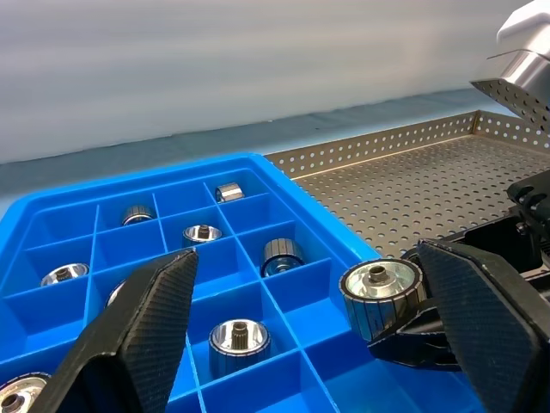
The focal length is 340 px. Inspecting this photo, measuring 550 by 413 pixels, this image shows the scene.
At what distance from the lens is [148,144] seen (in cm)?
55.2

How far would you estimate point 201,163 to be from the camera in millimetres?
341

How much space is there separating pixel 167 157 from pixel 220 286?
0.31m

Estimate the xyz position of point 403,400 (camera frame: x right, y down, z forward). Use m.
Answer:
(0.065, 0.100, 0.174)

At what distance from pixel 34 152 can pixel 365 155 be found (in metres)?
0.50

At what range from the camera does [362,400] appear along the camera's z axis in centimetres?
17.5

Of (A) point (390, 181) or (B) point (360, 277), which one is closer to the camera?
(B) point (360, 277)

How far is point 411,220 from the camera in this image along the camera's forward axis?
0.33 metres

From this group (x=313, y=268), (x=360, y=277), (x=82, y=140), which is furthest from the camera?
(x=82, y=140)

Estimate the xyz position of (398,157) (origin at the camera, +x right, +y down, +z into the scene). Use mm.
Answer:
(165, -72, 465)

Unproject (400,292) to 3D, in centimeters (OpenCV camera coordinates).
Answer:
(4.8, 3.3, 13.3)

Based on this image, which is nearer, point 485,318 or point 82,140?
point 485,318

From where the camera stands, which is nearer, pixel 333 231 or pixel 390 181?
pixel 333 231

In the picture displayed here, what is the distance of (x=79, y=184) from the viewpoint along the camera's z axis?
30.3 cm

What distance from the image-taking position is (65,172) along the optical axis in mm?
470

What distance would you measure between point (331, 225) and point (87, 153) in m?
0.46

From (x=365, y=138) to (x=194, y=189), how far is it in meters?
0.25

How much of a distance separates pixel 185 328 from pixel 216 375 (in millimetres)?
102

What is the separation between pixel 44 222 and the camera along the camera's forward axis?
0.28 meters

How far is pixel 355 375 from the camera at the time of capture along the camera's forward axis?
18.7 cm

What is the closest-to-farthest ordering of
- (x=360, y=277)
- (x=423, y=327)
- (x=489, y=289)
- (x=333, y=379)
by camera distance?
1. (x=489, y=289)
2. (x=423, y=327)
3. (x=360, y=277)
4. (x=333, y=379)

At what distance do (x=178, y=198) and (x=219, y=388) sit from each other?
0.21 meters

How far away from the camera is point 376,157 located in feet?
1.55
